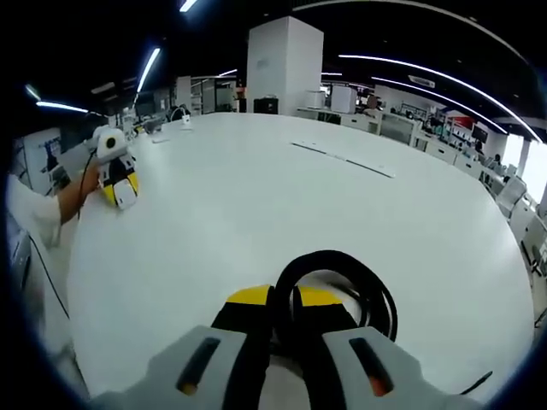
Taking depth into account, the spot at (247, 76) and the spot at (273, 79) are 75.2 cm apart.
Between the spot at (357, 164) and the spot at (247, 76), the object deeper in the scene is the spot at (247, 76).
The estimated depth of the spot at (370, 148) from the camera is 54.1 cm.
